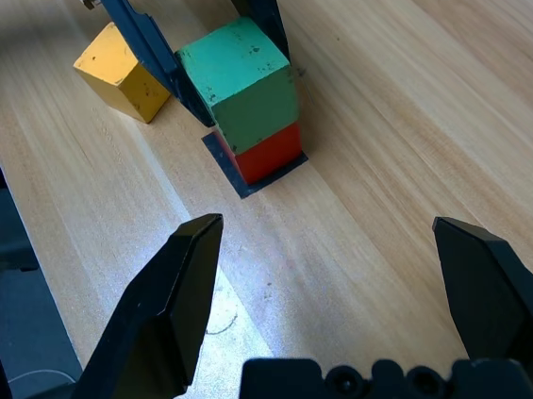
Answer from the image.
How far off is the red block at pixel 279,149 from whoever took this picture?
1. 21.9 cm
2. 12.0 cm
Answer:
1. 21.9 cm
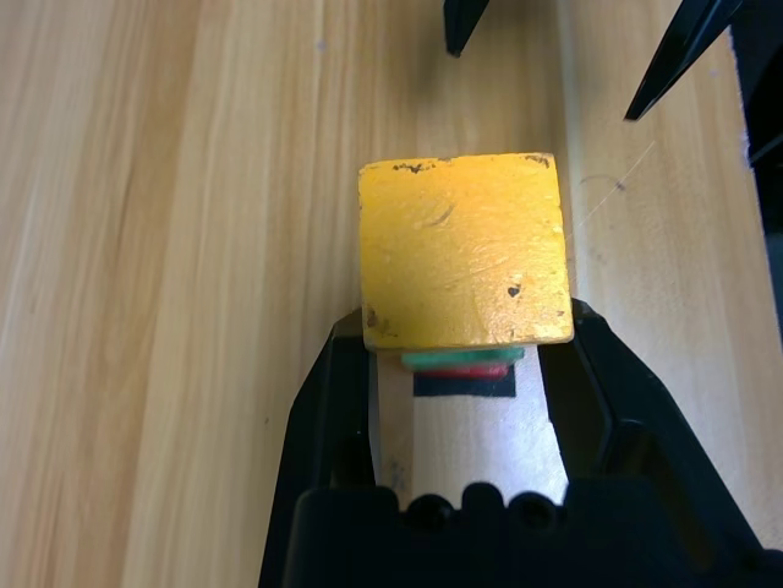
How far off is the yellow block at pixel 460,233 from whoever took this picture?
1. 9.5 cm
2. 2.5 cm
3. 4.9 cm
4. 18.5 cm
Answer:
1. 9.5 cm
